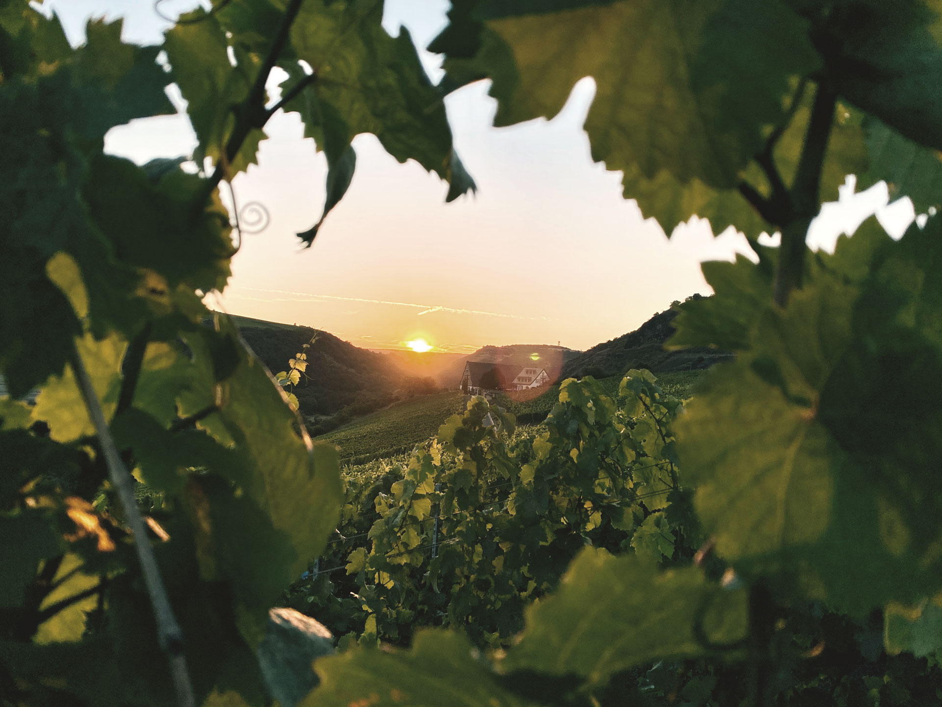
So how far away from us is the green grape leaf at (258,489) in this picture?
33.6 cm

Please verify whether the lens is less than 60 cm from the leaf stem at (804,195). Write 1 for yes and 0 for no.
1

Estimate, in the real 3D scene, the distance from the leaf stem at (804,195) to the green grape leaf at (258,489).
26.3 cm

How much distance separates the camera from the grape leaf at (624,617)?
32.2 cm

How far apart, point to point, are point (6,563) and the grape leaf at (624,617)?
26.6 cm

